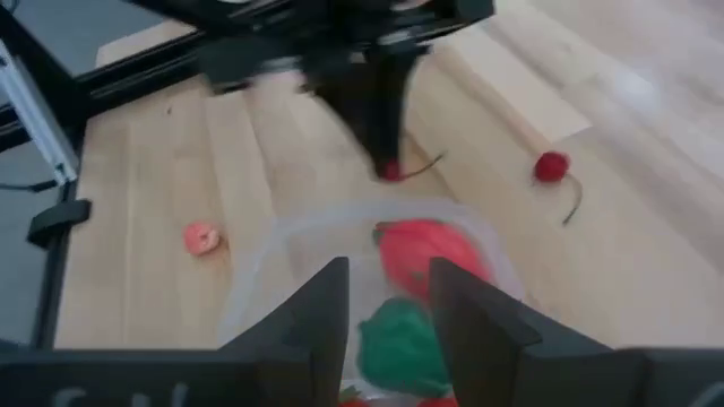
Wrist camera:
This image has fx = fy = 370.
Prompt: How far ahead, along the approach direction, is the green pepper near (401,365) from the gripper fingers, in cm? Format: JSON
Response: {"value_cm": 4.5}

